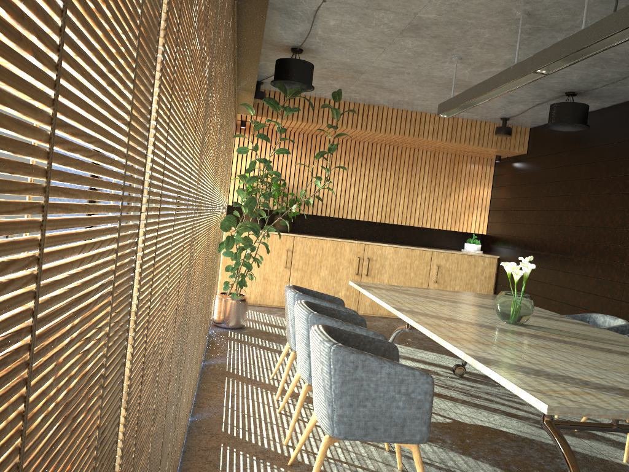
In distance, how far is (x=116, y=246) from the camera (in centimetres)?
86

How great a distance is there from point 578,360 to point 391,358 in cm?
109

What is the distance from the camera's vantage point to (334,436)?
291 cm

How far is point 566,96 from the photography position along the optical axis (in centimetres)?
698

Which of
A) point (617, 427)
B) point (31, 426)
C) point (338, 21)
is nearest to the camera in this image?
point (31, 426)

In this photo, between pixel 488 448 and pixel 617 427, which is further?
pixel 488 448

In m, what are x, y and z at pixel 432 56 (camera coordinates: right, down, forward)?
(1.30, -1.98, 6.00)

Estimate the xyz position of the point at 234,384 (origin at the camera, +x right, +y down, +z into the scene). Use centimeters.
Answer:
(-72, 134, 494)

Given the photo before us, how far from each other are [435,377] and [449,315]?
1.86 m

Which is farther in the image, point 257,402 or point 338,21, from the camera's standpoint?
point 338,21

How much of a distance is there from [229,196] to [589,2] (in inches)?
260

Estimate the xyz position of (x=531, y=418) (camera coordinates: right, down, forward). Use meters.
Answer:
(1.96, 1.65, 4.91)

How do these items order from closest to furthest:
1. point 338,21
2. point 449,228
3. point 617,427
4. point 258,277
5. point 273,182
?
point 617,427, point 338,21, point 273,182, point 258,277, point 449,228

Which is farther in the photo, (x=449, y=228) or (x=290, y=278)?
(x=449, y=228)

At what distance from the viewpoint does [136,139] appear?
91 cm

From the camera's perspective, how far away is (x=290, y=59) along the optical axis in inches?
240

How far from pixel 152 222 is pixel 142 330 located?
0.25 m

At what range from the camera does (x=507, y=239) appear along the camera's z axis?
9521 millimetres

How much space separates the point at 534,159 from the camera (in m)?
8.93

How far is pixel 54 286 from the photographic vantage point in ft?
1.86

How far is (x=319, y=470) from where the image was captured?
293cm

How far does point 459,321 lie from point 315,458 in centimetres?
144

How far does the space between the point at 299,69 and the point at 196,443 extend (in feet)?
13.6
